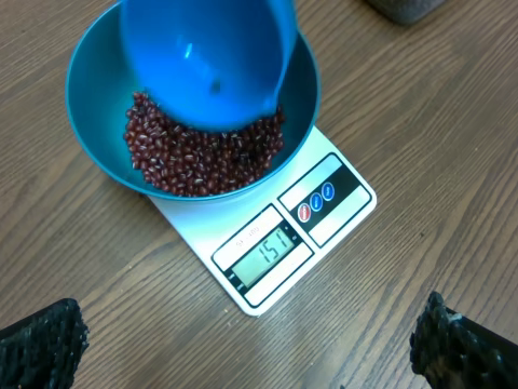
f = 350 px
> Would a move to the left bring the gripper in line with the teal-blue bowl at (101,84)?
Yep.
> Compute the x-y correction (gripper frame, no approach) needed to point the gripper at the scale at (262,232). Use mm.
5 mm to the right and 83 mm down.
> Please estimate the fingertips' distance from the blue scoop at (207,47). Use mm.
Approx. 140 mm.
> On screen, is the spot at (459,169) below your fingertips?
Nope.
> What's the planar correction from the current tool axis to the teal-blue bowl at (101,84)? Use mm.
115 mm to the left and 32 mm up.
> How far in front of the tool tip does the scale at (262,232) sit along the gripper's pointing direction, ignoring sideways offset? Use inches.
Approx. 6.9 in.
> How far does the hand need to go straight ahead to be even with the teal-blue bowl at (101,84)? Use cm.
Approx. 19.9 cm.
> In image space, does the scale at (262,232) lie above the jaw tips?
Yep.
